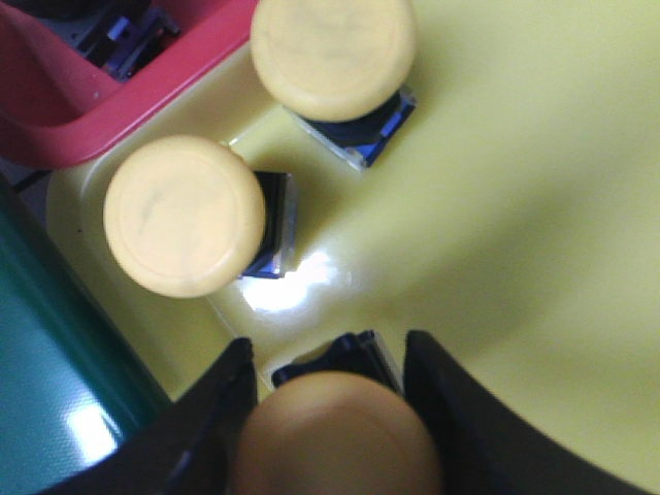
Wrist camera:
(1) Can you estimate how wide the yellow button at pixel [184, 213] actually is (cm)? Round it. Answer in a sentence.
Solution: Measured across, the yellow button at pixel [184, 213] comes to 4 cm.
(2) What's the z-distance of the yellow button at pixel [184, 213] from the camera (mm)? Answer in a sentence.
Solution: In this image, the depth of the yellow button at pixel [184, 213] is roughly 119 mm.
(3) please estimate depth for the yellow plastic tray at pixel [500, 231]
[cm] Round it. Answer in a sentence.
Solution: Measured from the camera, the yellow plastic tray at pixel [500, 231] is 19 cm away.
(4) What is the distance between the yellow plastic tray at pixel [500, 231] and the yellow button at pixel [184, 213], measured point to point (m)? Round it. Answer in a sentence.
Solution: The actual distance between the yellow plastic tray at pixel [500, 231] and the yellow button at pixel [184, 213] is close to 0.12 m.
